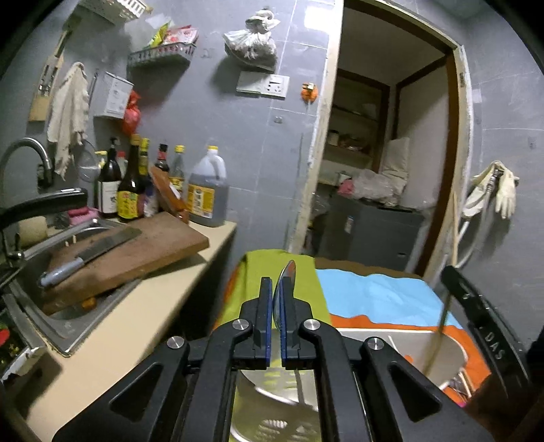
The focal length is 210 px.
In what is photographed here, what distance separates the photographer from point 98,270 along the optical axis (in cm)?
27.2

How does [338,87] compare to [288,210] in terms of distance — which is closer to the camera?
[288,210]

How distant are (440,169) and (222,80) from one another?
127.3 centimetres

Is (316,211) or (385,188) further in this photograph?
(316,211)

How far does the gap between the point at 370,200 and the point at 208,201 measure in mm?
989

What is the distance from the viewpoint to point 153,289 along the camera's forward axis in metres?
0.300

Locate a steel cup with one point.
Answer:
[272, 391]

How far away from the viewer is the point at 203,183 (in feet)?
1.992

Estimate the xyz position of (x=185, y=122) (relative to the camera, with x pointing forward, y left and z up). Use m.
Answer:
(0.631, 0.315, 0.383)

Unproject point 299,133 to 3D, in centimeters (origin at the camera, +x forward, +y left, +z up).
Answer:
(64.2, -8.8, 32.3)

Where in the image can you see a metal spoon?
(290, 268)

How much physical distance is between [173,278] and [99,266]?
153 mm

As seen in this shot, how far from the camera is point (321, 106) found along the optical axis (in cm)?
61.7

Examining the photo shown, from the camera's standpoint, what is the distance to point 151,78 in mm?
566

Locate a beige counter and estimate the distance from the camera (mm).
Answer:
(143, 320), 232 mm

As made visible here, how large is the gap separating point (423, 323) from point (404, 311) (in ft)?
0.174

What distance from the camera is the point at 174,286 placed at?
0.324 metres

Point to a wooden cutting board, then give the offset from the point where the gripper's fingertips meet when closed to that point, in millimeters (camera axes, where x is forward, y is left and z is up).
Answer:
(136, 252), offset (210, 264, -9)

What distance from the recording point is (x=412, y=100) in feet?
3.949

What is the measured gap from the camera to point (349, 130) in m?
1.794

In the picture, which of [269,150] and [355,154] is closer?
[269,150]
